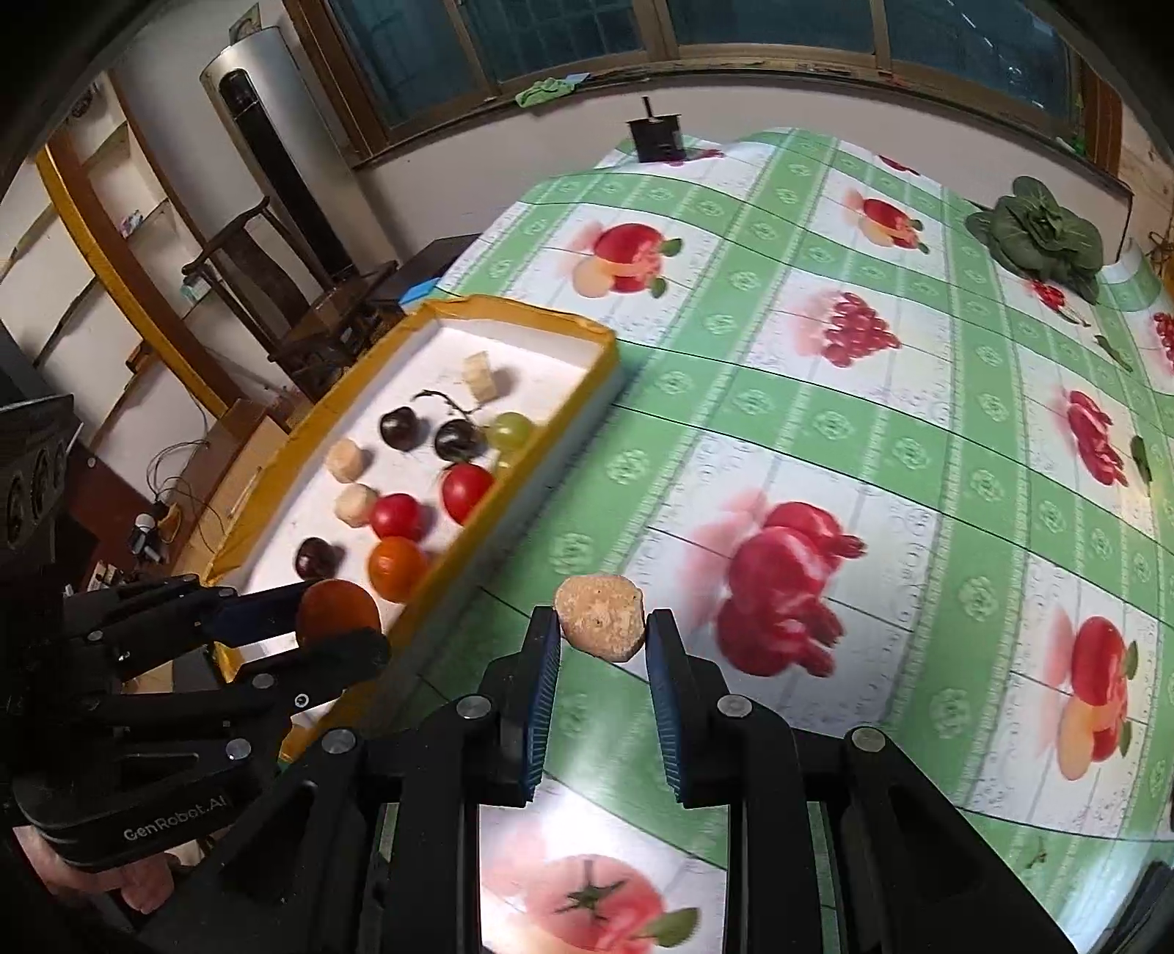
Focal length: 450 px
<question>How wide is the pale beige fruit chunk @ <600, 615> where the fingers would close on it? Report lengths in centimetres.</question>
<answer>2.3 centimetres</answer>
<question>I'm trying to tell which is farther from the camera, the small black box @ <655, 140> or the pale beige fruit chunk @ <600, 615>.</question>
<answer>The small black box, by depth.</answer>
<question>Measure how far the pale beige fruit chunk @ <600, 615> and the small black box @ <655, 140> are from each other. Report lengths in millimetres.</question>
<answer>Around 515 millimetres.</answer>
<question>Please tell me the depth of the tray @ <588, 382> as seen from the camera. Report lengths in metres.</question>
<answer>Estimated at 0.239 metres.</answer>
